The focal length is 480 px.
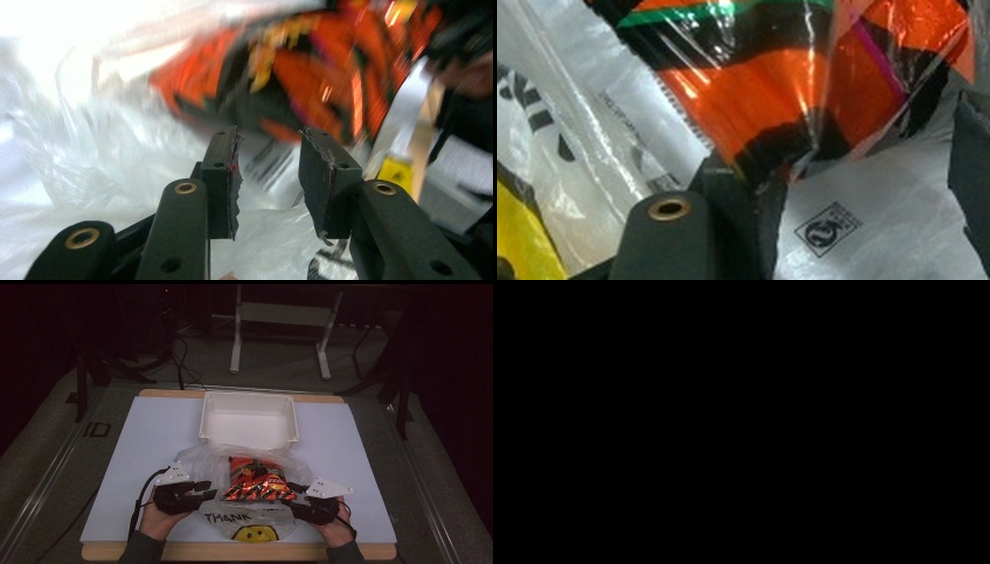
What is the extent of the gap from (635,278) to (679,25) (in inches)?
1.51

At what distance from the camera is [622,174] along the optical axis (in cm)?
20.0

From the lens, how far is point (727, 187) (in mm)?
76

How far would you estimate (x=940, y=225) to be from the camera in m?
0.181

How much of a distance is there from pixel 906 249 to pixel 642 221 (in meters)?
0.134

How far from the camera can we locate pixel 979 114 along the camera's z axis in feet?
0.277

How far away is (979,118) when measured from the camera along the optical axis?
0.083 m

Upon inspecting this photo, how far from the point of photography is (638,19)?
0.263ft

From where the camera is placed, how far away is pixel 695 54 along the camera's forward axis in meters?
0.077

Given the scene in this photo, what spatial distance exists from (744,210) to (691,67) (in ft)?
0.077

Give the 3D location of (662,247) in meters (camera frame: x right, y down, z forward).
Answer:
(-0.010, 0.014, 0.066)

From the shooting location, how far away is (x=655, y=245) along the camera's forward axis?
2.62 inches

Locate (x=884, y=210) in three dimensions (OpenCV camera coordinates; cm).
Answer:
(5.6, 2.8, 18.8)

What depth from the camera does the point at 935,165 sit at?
0.643ft

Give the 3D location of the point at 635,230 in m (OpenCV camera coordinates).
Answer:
(-0.014, 0.012, 0.070)
